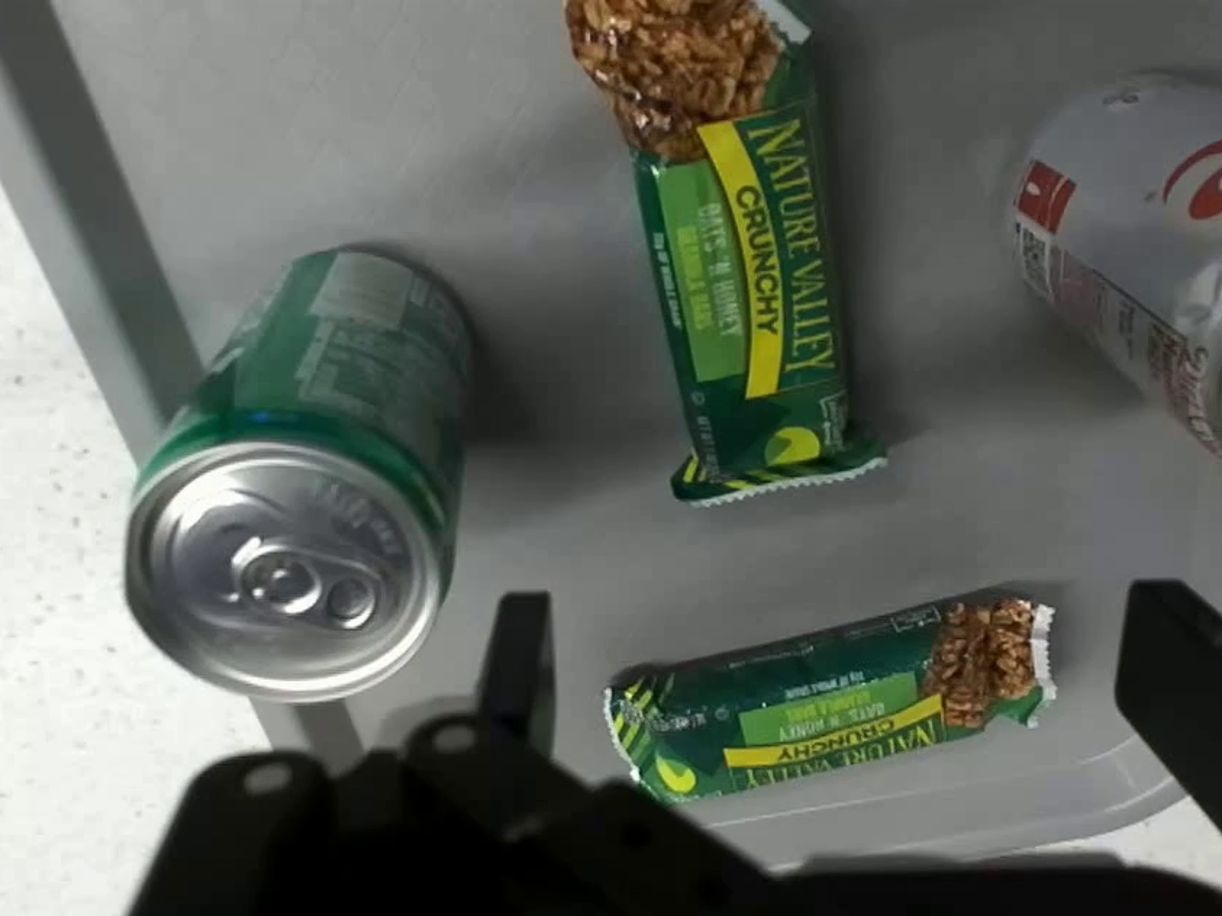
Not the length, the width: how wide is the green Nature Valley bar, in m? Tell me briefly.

Roughly 0.04 metres.

